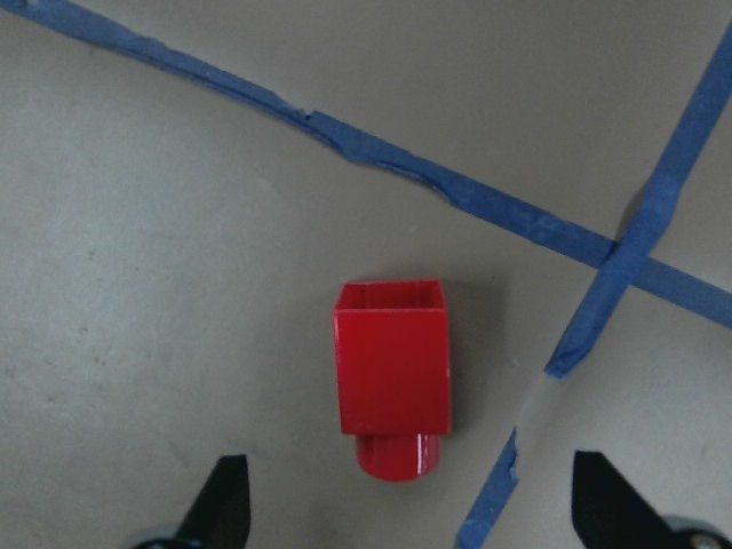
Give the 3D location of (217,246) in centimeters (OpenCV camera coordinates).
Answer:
(-4.9, -0.9, 17.3)

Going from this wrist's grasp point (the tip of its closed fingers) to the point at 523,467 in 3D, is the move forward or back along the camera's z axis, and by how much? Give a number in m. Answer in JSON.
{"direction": "forward", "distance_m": 0.022}

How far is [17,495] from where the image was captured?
0.659 ft

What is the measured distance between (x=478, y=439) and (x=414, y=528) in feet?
0.137

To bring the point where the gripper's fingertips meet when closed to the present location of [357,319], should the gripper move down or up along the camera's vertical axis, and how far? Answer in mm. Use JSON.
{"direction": "up", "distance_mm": 46}

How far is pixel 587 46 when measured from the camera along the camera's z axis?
5.96 inches

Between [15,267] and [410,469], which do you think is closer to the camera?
[410,469]

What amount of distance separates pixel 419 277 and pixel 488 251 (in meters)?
0.023

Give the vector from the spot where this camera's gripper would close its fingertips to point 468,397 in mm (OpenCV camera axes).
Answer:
(22, -17, 18)

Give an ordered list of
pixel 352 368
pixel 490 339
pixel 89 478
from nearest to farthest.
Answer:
pixel 352 368 → pixel 490 339 → pixel 89 478

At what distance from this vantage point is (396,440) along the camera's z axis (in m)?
0.152

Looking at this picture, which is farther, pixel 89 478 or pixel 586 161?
pixel 89 478

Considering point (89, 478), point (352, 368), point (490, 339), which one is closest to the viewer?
point (352, 368)

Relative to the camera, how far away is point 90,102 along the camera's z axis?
0.544ft

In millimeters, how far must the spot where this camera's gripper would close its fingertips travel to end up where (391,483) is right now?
32

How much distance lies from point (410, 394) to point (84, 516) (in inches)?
5.67

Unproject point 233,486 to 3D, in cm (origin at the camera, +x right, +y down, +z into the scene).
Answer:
(-3.3, 5.2, 13.0)

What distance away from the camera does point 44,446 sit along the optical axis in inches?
7.68

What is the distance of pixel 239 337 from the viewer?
0.180 meters

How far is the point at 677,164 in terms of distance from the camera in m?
0.156

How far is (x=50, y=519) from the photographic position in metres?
0.202

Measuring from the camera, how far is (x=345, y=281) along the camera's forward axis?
0.172 metres

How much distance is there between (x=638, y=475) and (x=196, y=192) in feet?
0.571

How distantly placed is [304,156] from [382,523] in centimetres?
13.1

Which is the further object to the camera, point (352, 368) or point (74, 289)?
point (74, 289)

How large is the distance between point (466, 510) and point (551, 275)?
0.089 m

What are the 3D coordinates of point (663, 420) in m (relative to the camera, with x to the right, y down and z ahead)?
(0.097, 0.048, 0.174)
